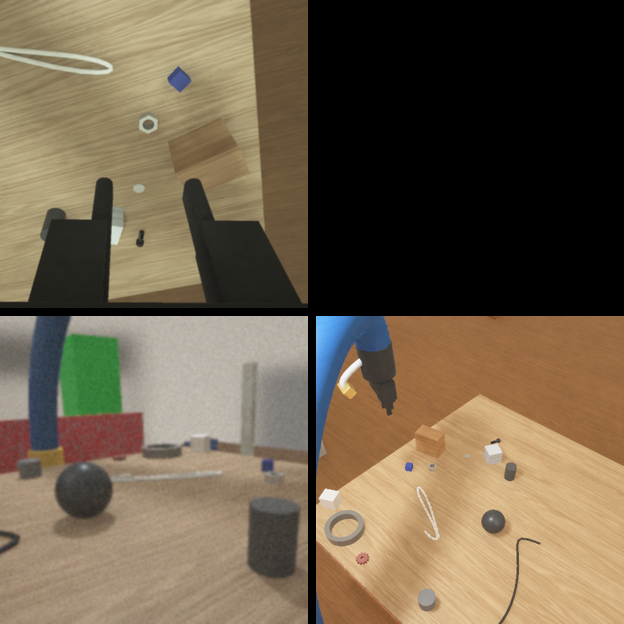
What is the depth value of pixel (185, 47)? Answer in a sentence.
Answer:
In this image, the depth of pixel (185, 47) is roughly 37.2 centimetres.
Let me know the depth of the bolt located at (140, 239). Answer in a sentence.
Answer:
From the lens, the bolt located at (140, 239) is about 55.5 centimetres away.
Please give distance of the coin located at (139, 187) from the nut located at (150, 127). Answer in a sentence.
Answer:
The vector from the coin located at (139, 187) to the nut located at (150, 127) has a length of 12.1 centimetres.
